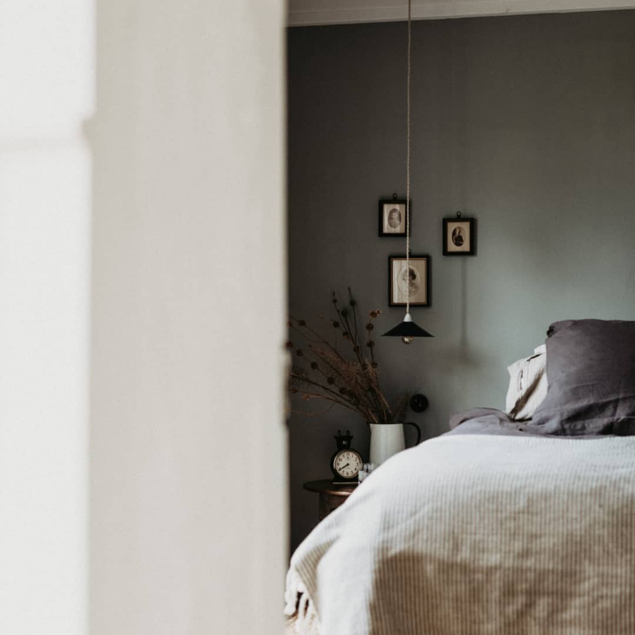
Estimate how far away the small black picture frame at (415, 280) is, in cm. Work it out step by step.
Opposite edges: (414, 254), (414, 306)
Physical span ≈ 26.0 cm
Span in the image = 306 − 254 = 52 px
Focal length ≈ 720 px
Distance = focal length × physical span ÷ span in the image = 720 × 26.0 ÷ 52 = 360.0 cm
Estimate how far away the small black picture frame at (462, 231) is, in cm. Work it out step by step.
Opposite edges: (459, 212), (459, 255)
Physical span ≈ 21.5 cm
Span in the image = 255 − 212 = 43 px
Distance = focal length × physical span ÷ span in the image = 720 × 21.5 ÷ 43 = 360.0 cm
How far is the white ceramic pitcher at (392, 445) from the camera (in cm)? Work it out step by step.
Opposite edges: (369, 441), (420, 441)
Physical span ≈ 23.8 cm
Span in the image = 420 − 369 = 51 px
Distance = focal length × physical span ÷ span in the image = 720 × 23.8 ÷ 51 = 336.0 cm
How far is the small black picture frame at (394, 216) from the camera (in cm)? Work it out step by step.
Opposite edges: (393, 195), (393, 237)
Physical span ≈ 21.2 cm
Span in the image = 237 − 195 = 42 px
Distance = focal length × physical span ÷ span in the image = 720 × 21.2 ÷ 42 = 363.4 cm
